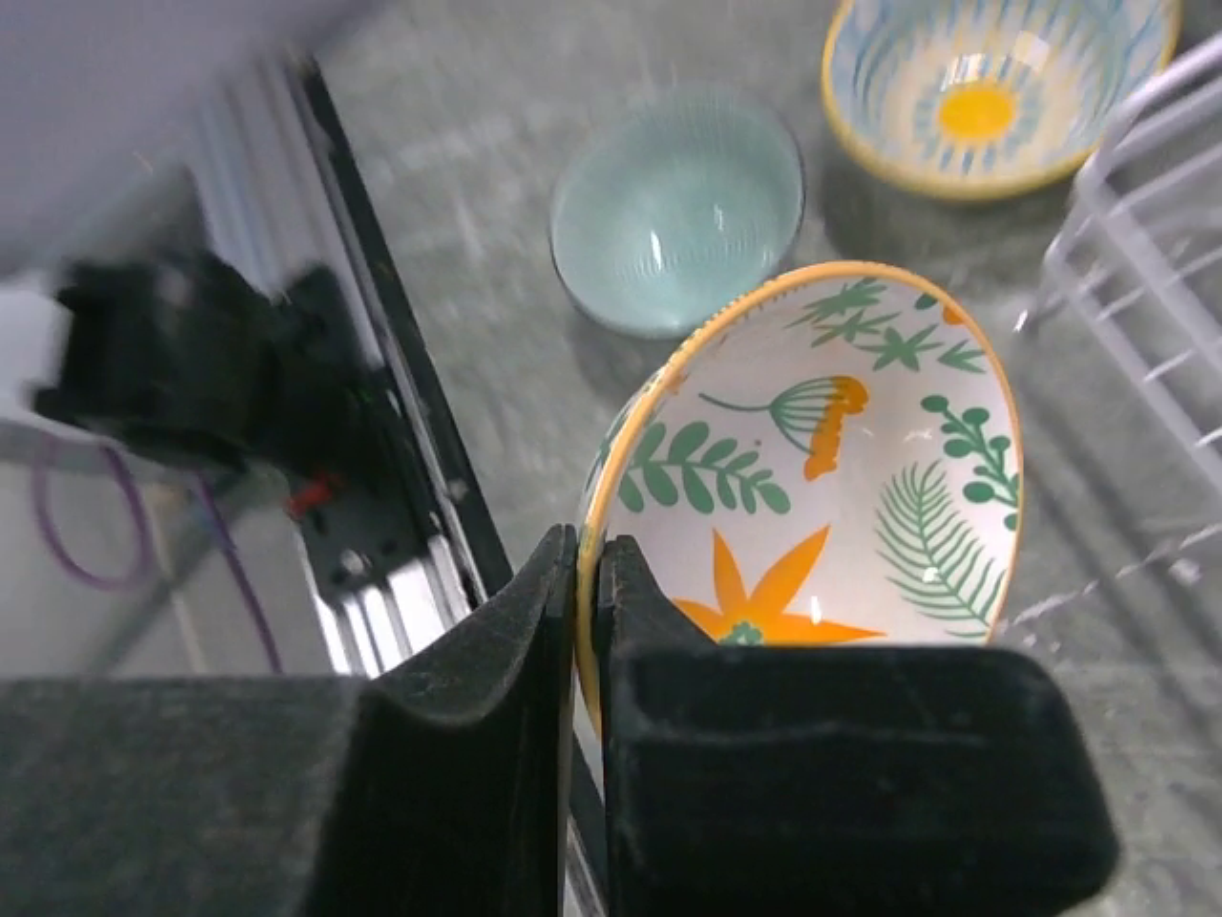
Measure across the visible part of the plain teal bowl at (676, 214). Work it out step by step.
True size ~ 11.3 cm
Opposite edges: (567, 287), (790, 132)
Size in the image = sqrt((790 - 567)**2 + (287 - 132)**2) = 272 px
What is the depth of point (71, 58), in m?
0.481
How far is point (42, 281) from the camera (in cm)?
30.2
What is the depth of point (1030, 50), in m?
0.319
